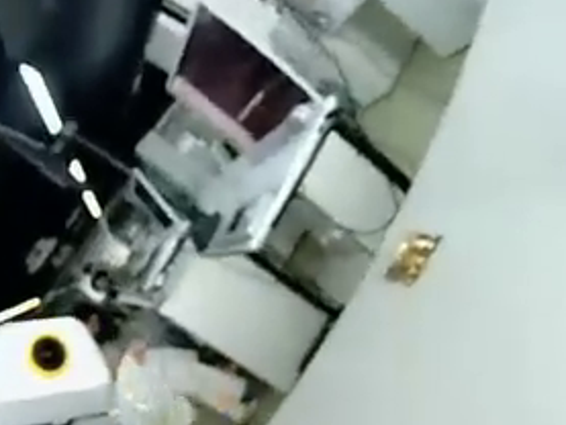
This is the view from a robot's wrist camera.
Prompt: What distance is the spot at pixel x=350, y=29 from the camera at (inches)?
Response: Roughly 127.7 in.

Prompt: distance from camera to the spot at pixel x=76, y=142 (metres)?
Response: Roughly 1.398 m.

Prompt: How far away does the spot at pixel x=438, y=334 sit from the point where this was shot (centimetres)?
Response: Roughly 33.7 cm.

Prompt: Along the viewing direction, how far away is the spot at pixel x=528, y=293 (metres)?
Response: Roughly 0.277 m.

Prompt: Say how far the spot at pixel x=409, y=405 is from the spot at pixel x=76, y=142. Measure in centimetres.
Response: Roughly 142.8 cm.

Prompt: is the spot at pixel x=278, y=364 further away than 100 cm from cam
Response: Yep.

